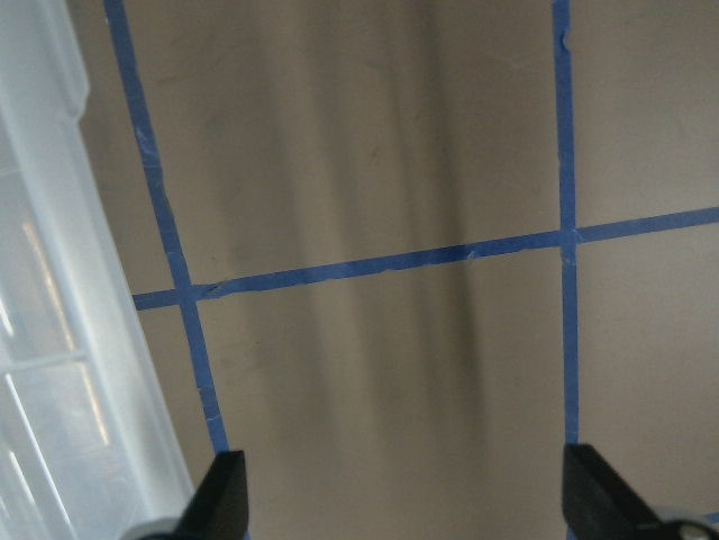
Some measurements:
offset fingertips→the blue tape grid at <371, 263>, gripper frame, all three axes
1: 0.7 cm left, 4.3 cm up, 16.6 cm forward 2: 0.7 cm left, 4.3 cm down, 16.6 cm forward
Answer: 1
